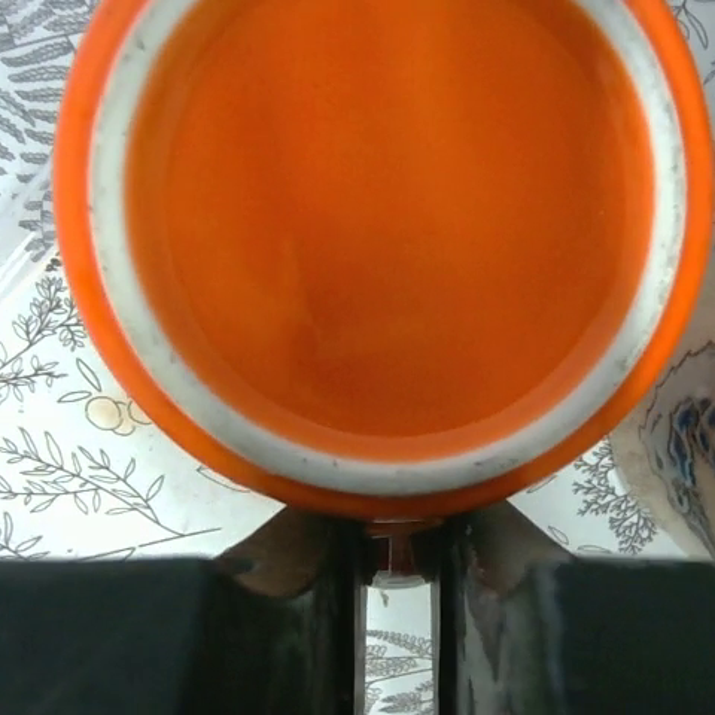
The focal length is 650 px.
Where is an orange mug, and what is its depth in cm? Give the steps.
Location: (383, 186)
Edge pixels: (63, 259), (705, 259)
Size in the image = 705 − 63 = 642 px
Physical size ≈ 8.2 cm
Distance = focal length × physical size ÷ size in the image = 650 × 8.2 ÷ 642 = 8.3 cm
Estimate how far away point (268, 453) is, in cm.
8.4
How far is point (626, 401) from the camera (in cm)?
8.8
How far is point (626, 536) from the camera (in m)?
0.185
